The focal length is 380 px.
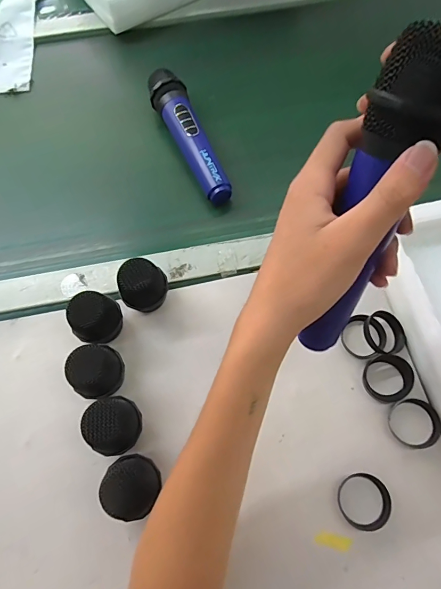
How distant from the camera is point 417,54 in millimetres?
174

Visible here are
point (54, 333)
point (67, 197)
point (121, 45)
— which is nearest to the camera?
point (54, 333)

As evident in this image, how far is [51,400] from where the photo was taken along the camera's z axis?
383 mm

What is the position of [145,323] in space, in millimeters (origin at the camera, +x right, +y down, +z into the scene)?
(-79, 31, 401)

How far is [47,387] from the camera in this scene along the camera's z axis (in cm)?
38.7

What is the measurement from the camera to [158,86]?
486 millimetres

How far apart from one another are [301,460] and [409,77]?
1.010 ft

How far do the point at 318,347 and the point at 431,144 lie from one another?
15.7cm

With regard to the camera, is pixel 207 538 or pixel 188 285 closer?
pixel 207 538

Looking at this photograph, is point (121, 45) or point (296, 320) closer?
point (296, 320)

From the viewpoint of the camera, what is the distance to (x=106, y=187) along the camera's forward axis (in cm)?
51.8

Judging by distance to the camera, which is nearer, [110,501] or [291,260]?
[291,260]

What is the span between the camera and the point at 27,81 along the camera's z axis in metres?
0.55

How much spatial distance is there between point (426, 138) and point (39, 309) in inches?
15.02

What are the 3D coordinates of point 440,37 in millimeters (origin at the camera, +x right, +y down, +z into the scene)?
(97, -113, 167)

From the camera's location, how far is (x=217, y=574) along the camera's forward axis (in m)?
0.25

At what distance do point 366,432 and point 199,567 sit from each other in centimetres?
19.7

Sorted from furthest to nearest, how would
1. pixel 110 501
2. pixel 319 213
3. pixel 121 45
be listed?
pixel 121 45, pixel 110 501, pixel 319 213

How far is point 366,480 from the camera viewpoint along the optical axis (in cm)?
34.3

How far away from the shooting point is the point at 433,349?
1.131 feet

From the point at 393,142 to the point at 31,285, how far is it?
37.9 centimetres

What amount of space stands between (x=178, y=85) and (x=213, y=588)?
52.2 centimetres

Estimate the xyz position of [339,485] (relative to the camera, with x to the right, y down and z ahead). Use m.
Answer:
(0.106, 0.172, 0.342)
